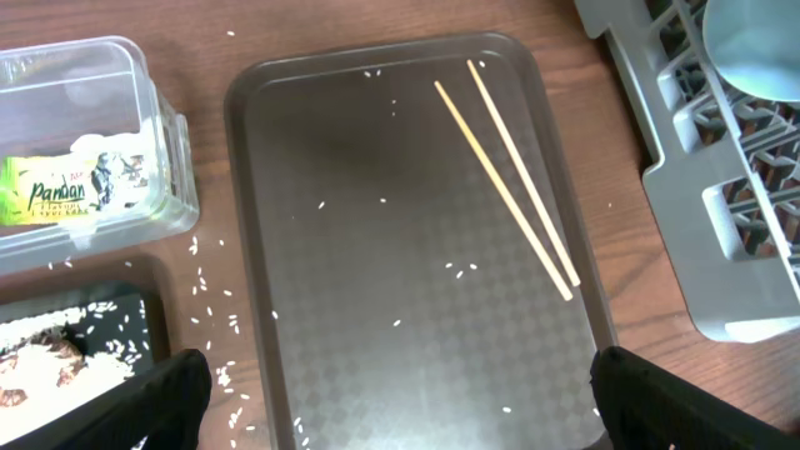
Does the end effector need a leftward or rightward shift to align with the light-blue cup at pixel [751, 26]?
From the hand's current position, the light-blue cup at pixel [751, 26] is to the right.
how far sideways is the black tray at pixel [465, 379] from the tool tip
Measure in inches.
The horizontal offset in the image from the tool tip to the black tray at pixel [465, 379] is 2.1in right.
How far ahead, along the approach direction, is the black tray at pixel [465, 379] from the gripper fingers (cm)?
The black tray at pixel [465, 379] lies ahead of the gripper tips, along the gripper axis, by 18.4cm.
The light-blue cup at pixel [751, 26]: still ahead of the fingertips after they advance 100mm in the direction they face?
yes
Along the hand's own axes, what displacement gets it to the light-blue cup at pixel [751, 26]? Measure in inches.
Measured from the fingertips in gripper coordinates, the light-blue cup at pixel [751, 26] lies 10.0in right, 2.9in up and 10.1in forward.
